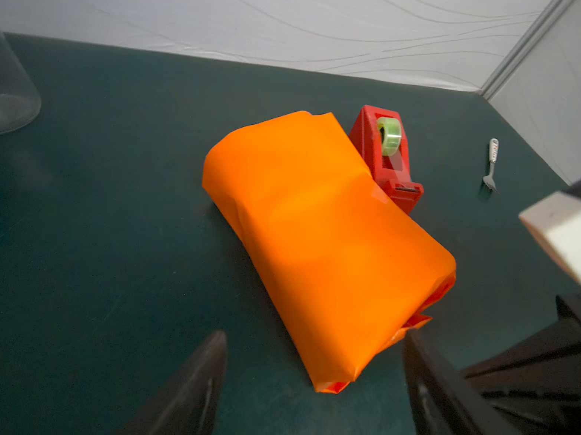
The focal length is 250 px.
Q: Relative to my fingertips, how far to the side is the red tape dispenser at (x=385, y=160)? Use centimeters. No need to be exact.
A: It comes to 10 cm to the right.
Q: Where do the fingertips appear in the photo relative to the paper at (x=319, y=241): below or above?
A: The fingertips appear below the paper at (x=319, y=241) in the photo.
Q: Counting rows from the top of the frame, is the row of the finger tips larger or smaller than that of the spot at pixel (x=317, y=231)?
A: The row number is larger for the finger tips.
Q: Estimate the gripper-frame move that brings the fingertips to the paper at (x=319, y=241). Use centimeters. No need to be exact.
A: The gripper should go 1 cm to the right, 3 cm down and 11 cm forward.
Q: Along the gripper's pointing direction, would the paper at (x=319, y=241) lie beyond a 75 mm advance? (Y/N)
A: Y.
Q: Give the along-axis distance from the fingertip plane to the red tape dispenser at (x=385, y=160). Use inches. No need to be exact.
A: About 10 in along the axis.
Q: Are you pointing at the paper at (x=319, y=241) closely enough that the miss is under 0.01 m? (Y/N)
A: N.
